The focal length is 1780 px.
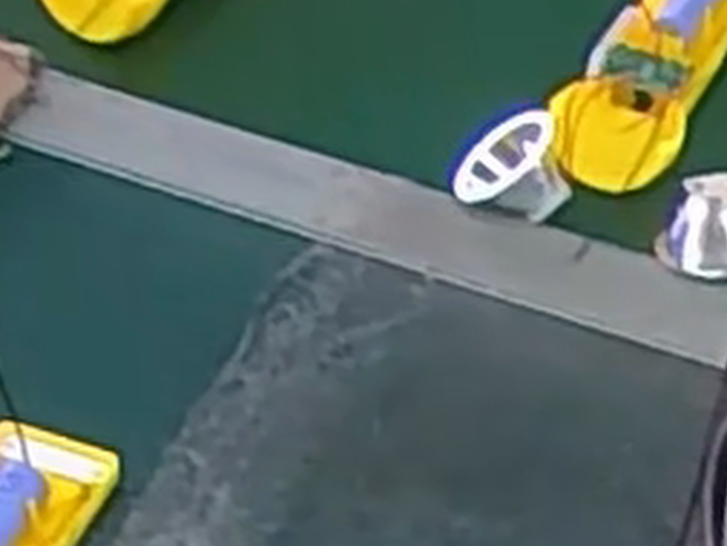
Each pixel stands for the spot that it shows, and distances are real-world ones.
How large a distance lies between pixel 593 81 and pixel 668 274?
0.096 m

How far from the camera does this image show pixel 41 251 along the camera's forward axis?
664 mm

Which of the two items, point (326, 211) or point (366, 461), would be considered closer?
point (366, 461)

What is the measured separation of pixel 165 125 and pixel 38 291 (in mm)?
107

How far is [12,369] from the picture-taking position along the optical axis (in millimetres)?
613

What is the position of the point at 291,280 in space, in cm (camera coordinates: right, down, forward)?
(-2.6, 0.3, 65.5)

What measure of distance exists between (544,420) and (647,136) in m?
0.140

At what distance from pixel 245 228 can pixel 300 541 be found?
0.150 metres

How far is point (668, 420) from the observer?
60.2 cm

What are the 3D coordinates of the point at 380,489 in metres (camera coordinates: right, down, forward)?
(0.006, 0.072, 0.588)

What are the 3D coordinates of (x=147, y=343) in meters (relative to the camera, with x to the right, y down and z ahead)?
(-0.074, 0.025, 0.629)

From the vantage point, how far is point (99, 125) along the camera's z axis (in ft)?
2.356

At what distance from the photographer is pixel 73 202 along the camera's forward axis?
68.8cm

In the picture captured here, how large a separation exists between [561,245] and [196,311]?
0.449ft

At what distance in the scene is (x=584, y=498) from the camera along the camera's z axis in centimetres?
58.3

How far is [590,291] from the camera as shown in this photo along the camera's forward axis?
65.2 centimetres

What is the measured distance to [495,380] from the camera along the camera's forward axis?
624 mm

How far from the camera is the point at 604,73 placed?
0.713 meters

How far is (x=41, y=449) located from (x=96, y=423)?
0.103 feet

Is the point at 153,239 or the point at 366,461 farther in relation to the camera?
the point at 153,239
